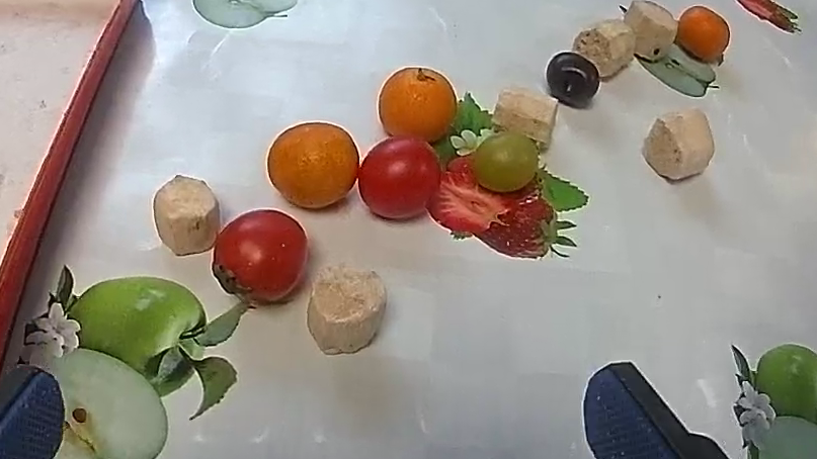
I need the width of the small red tomato at column 401, row 172. -> 29 mm
